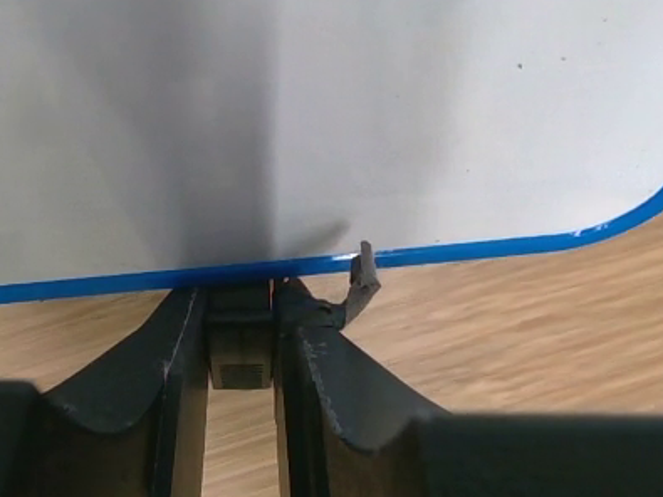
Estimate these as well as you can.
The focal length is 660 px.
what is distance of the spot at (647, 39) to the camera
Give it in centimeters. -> 12.4 cm
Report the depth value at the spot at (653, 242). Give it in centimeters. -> 18.3 cm
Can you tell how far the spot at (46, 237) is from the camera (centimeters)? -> 12.8 cm
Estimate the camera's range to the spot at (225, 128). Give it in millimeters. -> 120 mm
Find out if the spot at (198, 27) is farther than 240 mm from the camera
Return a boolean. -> False
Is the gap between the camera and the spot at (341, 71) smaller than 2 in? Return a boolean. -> False
